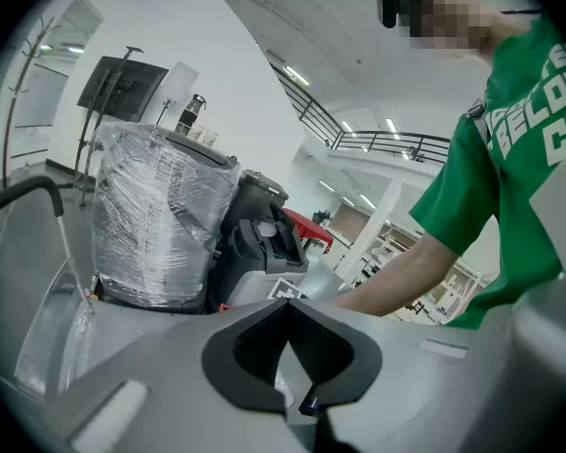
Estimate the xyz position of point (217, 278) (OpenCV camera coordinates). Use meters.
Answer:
(-0.492, 0.388, 1.022)

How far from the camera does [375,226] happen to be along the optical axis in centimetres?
265.0

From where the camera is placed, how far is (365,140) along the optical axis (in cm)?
384.6

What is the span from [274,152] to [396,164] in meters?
2.451

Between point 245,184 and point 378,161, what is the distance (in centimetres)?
300.7

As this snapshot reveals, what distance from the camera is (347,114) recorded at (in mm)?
5910

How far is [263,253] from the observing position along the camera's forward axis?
879mm

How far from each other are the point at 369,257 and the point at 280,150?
2691 mm

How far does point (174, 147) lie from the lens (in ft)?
1.511

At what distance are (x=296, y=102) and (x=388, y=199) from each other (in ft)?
11.537

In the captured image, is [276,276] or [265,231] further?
[265,231]

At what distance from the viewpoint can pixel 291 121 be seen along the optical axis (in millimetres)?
2025

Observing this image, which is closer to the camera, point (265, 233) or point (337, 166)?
point (265, 233)

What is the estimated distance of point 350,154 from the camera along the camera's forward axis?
11.521 ft

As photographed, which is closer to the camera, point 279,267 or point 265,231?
point 279,267

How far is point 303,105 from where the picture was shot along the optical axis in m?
3.455

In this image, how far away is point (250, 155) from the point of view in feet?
6.681

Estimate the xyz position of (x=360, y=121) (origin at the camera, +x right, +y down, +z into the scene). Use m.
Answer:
(3.686, -5.091, 5.759)

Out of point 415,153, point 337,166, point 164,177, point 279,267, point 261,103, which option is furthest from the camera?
point 337,166

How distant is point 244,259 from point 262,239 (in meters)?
0.167

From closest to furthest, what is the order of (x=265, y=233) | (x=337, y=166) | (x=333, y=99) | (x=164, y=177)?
(x=164, y=177), (x=265, y=233), (x=337, y=166), (x=333, y=99)

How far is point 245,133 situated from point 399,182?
2905 millimetres

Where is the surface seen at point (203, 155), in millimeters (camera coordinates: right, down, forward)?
(-336, -299, 553)
